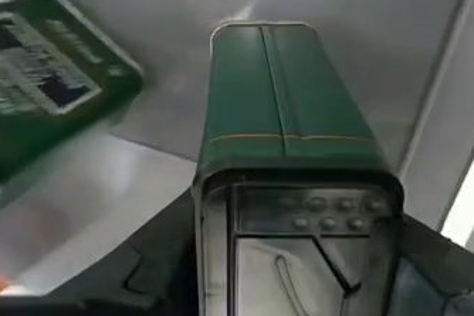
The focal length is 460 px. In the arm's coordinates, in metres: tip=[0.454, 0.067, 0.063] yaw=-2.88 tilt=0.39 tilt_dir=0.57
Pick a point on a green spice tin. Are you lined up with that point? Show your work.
Green spice tin: at (276, 109)
Where the gripper would land: (278, 207)
Offset right in the picture ≈ 0.002 m
Offset up in the picture ≈ 0.030 m
Picture right, in the arm's axes = (cos(yaw), sin(yaw)) = (cos(-2.88), sin(-2.88)) = (-0.966, -0.259)
Picture up, in the arm's axes = (-sin(yaw), cos(yaw)) = (0.259, -0.966)
Move = offset right × picture right + offset up × picture up = 0.002 × (-0.966, -0.259) + 0.030 × (0.259, -0.966) = (0.006, -0.029) m
New position = tip + move = (0.454, 0.067) + (0.006, -0.029) = (0.460, 0.038) m
Distance to move = √(0.006² + (-0.029)²) = 0.030 m
Lined up (within 0.02 m)? 0.030 ≥ 0.02, so no
